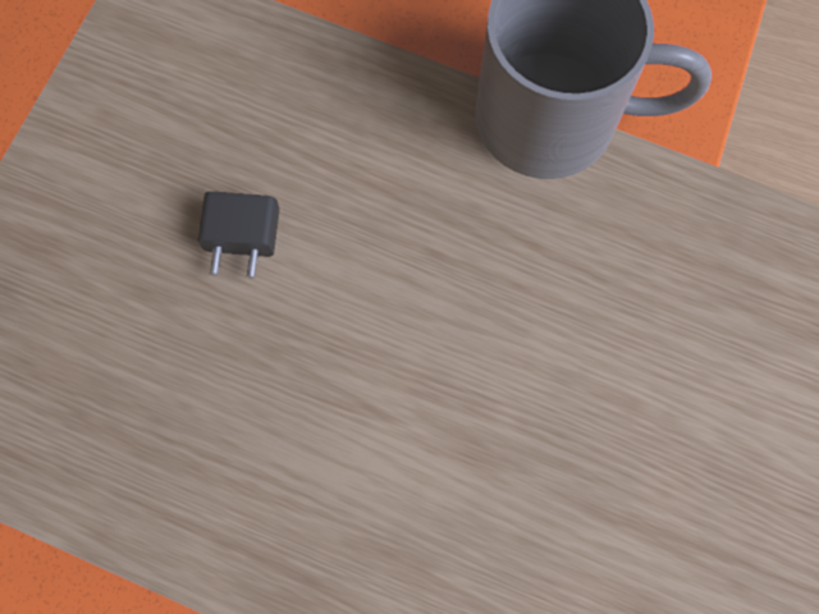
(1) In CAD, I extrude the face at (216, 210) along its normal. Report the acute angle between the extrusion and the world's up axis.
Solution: Approx. 0 deg
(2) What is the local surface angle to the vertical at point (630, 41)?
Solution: Approx. 0 deg
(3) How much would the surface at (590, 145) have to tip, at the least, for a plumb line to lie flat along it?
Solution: Approx. 0 deg
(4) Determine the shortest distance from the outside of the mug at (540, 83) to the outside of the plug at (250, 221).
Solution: Approx. 11.5 cm
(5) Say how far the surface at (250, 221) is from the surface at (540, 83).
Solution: Approx. 17.7 cm
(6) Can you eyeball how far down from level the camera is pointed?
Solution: Approx. 74 deg
